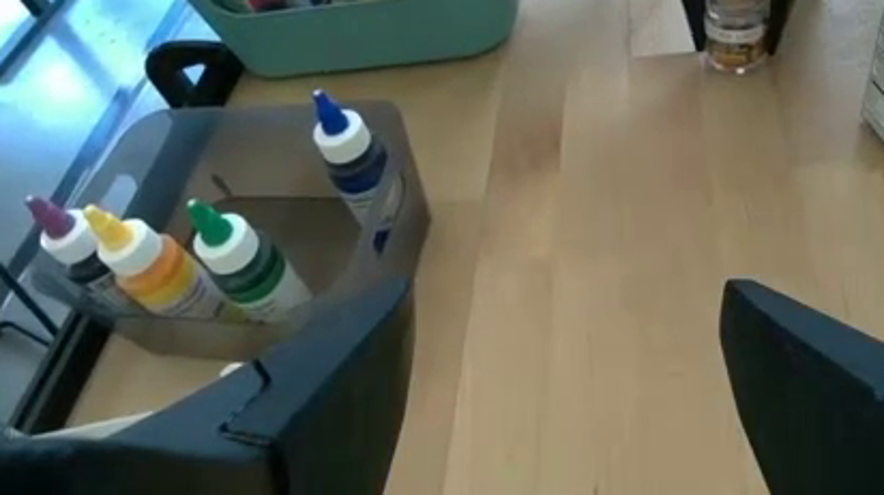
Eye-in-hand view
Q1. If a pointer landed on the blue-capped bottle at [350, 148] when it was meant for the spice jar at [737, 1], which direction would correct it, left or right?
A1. Right.

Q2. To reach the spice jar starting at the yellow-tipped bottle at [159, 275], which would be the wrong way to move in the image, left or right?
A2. Left.

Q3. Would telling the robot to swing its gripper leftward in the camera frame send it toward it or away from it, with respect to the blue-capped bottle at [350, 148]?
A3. Toward it.

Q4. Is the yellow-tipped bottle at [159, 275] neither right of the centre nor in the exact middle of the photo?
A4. Yes.

